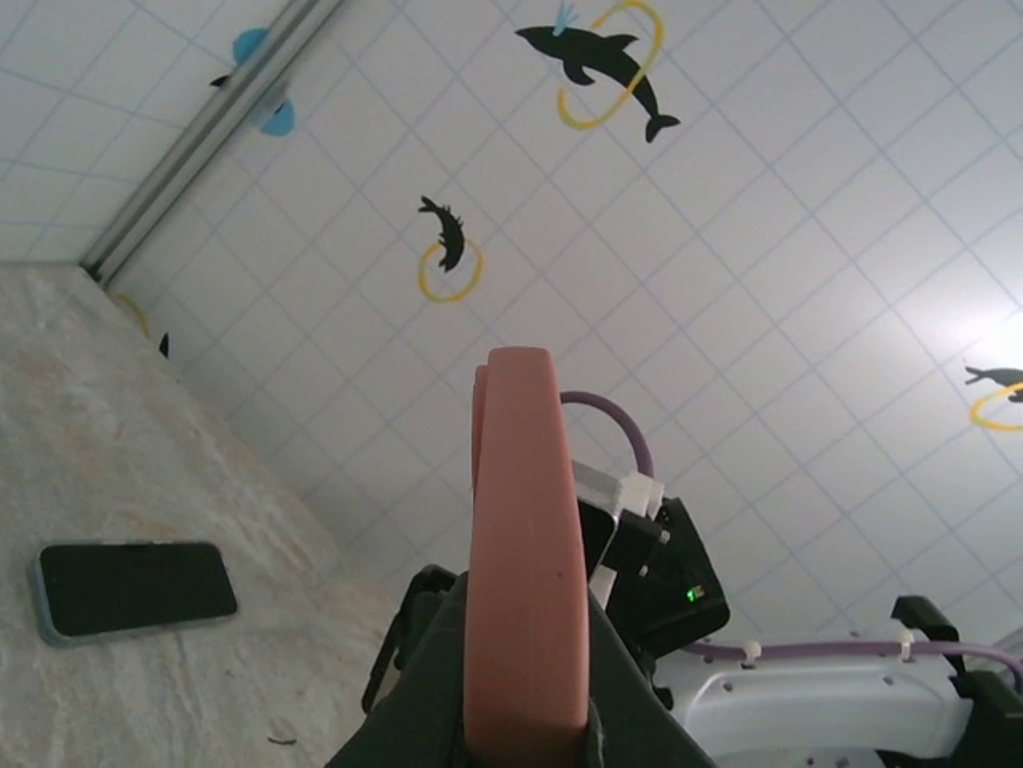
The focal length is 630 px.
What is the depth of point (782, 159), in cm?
64.2
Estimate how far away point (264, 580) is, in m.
0.58
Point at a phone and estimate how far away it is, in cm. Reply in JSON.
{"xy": [93, 591], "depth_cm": 43.3}
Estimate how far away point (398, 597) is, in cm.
79.4
